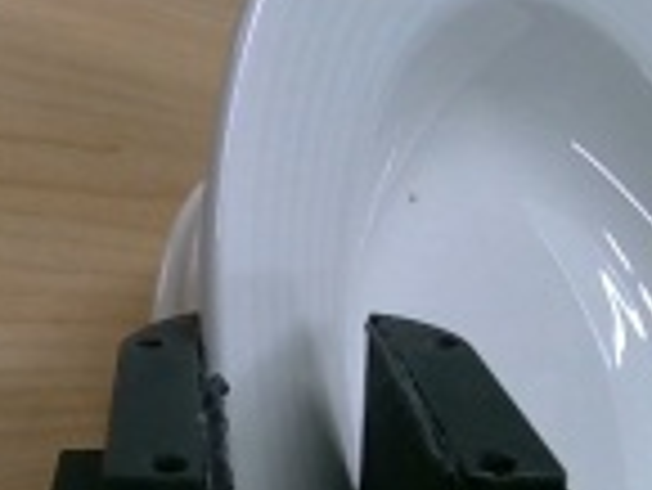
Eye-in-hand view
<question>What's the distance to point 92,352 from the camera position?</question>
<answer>Depth: 20.4 centimeters.</answer>
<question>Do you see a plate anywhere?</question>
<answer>Yep.</answer>
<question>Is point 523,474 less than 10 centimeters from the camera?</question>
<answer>Yep.</answer>
